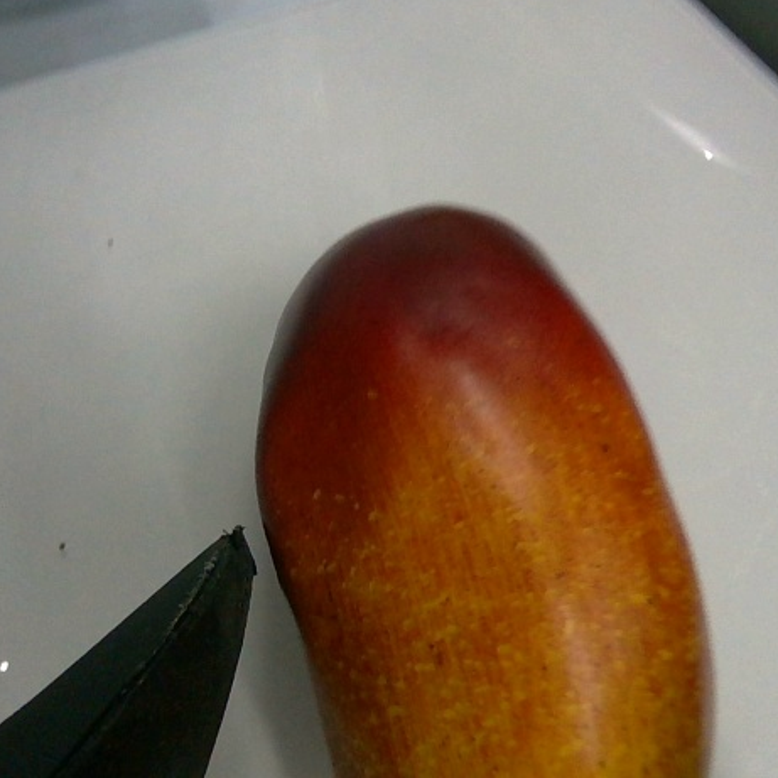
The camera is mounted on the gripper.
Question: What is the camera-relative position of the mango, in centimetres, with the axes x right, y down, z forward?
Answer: (0.2, 1.6, 8.0)

